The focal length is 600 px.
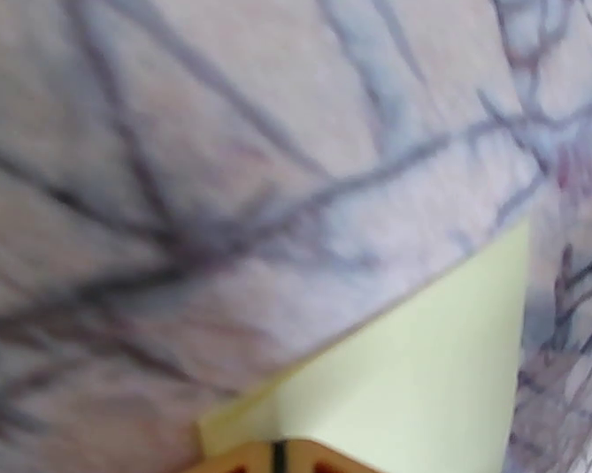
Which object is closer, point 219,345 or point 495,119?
point 219,345

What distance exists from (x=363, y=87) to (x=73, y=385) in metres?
0.062

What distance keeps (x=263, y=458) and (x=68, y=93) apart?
0.190 ft

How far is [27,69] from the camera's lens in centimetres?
5.8

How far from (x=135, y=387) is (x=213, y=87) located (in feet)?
0.138

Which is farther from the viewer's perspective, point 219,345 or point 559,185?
point 559,185

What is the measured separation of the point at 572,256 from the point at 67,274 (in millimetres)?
153

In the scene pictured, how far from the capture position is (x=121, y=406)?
0.077 metres

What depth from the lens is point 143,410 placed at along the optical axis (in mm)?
79

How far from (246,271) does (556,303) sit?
4.79 inches

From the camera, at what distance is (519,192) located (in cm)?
13.5

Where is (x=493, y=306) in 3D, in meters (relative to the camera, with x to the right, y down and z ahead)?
(0.048, 0.018, 0.139)

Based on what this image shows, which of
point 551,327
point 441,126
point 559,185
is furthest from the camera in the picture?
point 551,327

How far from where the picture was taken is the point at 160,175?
72 mm

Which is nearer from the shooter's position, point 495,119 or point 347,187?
point 347,187

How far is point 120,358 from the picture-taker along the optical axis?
0.075m

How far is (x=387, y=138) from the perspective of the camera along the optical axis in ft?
0.323

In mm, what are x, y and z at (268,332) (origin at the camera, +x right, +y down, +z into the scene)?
(-4, 15, 91)

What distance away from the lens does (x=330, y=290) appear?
0.321ft

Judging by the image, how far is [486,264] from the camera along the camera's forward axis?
0.131 m

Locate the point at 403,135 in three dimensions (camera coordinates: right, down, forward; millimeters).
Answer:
(19, -17, 101)

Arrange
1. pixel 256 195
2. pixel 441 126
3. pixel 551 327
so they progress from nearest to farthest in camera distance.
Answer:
pixel 256 195 < pixel 441 126 < pixel 551 327

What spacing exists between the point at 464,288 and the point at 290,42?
7.2cm
